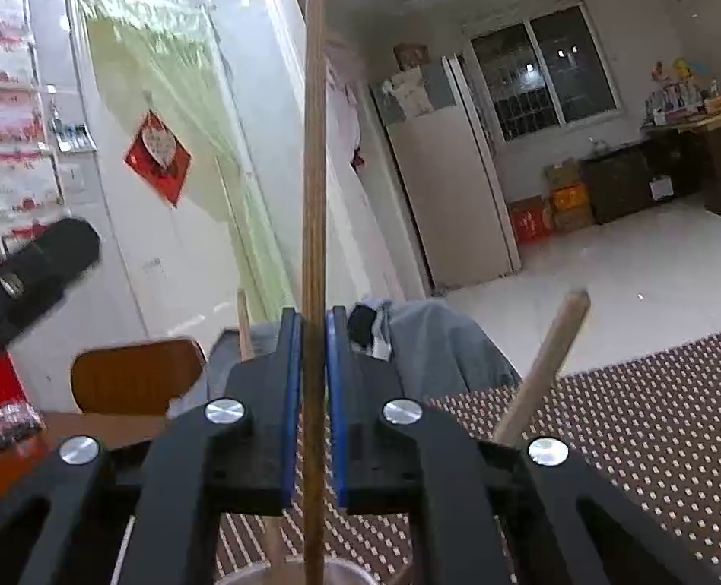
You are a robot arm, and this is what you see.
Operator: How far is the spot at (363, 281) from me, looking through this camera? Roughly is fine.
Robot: approx. 8 feet
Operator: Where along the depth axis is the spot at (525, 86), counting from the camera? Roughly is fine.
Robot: approx. 14 feet
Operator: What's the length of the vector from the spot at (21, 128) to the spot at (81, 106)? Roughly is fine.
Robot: approx. 1 foot
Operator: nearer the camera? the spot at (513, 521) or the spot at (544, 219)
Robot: the spot at (513, 521)
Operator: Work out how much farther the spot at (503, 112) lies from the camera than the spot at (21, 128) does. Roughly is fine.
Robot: approx. 11 feet
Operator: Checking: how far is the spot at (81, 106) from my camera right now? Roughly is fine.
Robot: approx. 4 feet
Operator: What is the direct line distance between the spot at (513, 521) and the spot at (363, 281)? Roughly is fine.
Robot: approx. 7 feet
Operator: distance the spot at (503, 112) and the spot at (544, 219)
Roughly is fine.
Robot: approx. 4 feet
